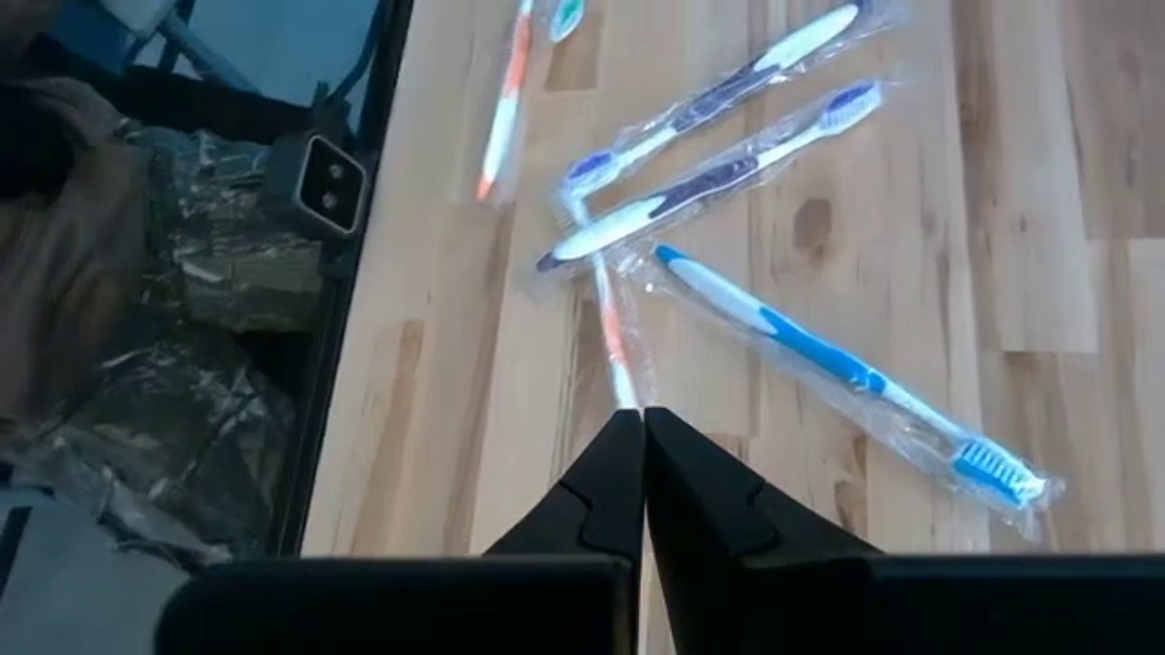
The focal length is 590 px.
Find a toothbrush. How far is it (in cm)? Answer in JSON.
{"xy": [701, 188], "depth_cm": 29.5}
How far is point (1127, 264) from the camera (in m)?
0.241
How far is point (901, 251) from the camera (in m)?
0.265
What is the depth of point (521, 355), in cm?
29.9
